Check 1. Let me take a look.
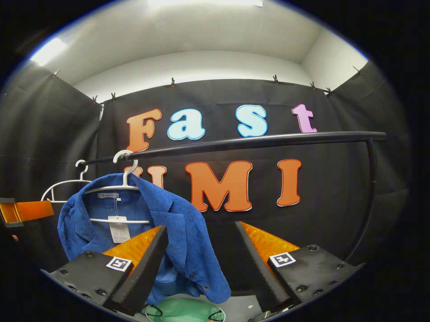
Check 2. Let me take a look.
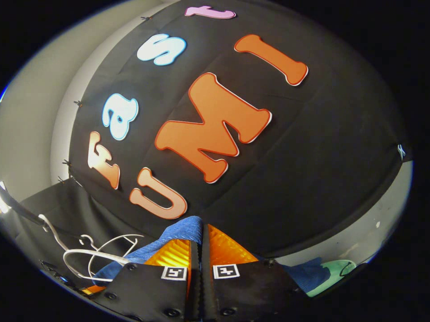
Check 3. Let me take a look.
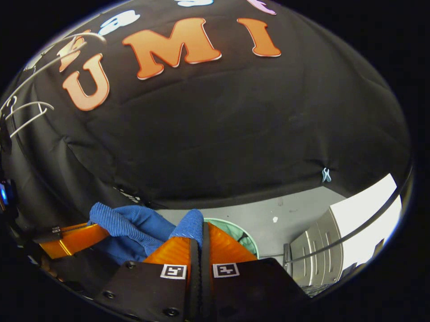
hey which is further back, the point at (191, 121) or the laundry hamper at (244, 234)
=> The point at (191, 121).
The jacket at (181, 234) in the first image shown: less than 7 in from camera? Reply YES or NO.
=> NO.
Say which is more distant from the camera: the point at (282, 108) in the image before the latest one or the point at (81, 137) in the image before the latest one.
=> The point at (81, 137) in the image before the latest one.
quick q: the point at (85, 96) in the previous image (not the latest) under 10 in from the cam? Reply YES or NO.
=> NO.
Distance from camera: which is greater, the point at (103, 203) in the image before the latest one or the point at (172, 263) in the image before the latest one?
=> The point at (103, 203) in the image before the latest one.
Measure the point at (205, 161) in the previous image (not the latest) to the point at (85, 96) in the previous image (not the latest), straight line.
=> 35 in.
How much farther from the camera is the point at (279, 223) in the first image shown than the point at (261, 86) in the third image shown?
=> 7 in.
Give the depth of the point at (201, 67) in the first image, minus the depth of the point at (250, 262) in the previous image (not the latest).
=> 40 in.
